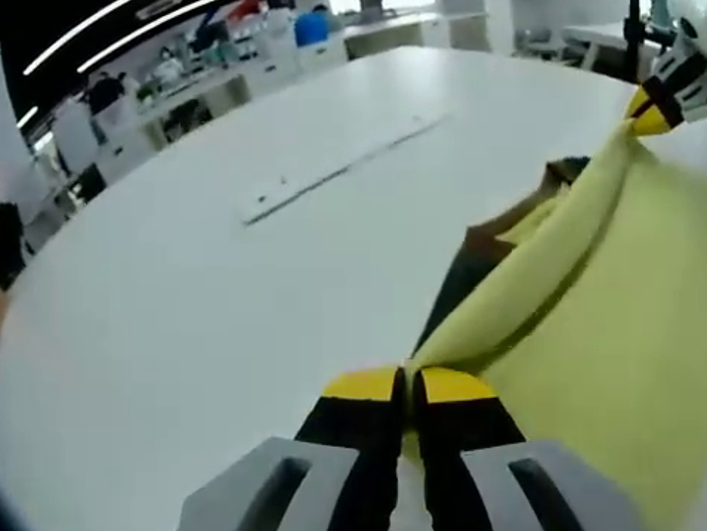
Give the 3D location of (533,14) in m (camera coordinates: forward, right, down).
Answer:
(2.822, 2.394, -3.554)

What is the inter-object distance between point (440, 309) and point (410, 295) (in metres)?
0.026

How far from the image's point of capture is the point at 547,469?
0.159 feet

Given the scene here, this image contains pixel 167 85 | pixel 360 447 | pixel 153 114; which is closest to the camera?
pixel 360 447

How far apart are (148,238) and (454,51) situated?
0.861 metres

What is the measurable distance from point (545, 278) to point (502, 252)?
0.045m

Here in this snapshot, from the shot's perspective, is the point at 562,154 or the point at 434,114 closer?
the point at 562,154

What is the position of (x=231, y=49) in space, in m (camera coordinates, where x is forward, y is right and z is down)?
(3.980, -2.178, -3.385)

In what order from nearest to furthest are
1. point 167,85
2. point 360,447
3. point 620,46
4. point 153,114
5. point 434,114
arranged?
point 360,447, point 434,114, point 620,46, point 153,114, point 167,85

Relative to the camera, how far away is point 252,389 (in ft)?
0.576

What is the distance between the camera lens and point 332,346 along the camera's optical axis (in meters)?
0.184

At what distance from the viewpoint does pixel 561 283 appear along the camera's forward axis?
0.150m

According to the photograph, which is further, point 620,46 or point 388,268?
point 620,46

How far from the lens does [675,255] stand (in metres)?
0.132

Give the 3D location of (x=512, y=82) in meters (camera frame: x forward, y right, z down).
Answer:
(0.441, 0.276, -0.329)

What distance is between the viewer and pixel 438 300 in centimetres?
17.8

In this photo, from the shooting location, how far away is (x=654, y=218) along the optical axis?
0.504 ft

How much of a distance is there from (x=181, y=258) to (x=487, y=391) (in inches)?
12.10

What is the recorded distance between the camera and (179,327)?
22.8 cm

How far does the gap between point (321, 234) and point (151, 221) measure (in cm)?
29.7

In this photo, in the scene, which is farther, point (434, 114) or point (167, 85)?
point (167, 85)

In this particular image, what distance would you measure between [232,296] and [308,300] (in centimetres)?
6.8

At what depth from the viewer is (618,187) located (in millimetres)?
179
